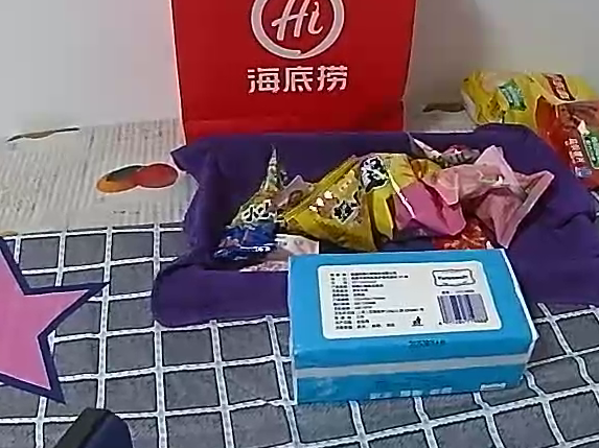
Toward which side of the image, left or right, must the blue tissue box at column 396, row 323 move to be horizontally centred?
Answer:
Left.
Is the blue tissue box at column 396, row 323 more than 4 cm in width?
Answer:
Yes.
